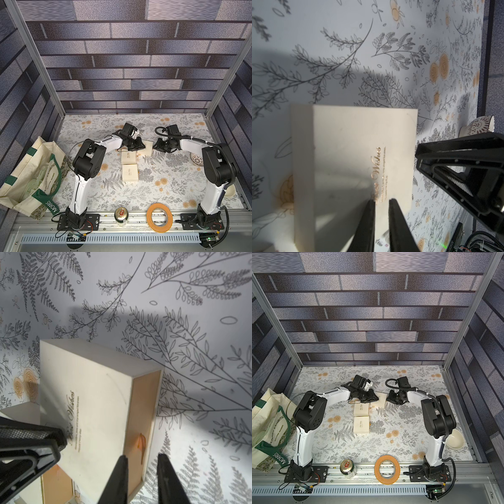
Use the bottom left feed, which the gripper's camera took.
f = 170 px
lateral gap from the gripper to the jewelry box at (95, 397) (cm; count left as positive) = 3
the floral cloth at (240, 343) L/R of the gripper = right
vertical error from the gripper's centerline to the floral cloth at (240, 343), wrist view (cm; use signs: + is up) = 6
